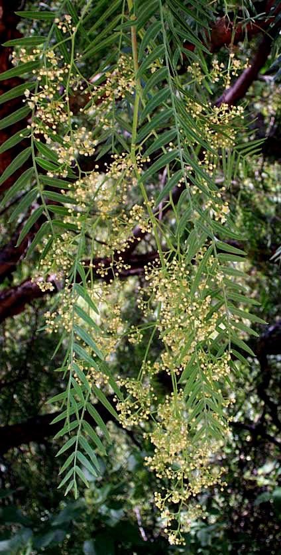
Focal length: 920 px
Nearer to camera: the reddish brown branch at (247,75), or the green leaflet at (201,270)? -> The green leaflet is the nearer one.
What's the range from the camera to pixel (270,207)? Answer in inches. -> That's 64.3 inches.
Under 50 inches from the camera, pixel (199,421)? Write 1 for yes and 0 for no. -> 1
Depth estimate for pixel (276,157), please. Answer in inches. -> Close to 64.0 inches.
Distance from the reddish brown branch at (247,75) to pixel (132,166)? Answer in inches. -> Estimated: 22.0 inches.
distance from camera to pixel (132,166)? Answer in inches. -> Roughly 25.9 inches from the viewpoint.
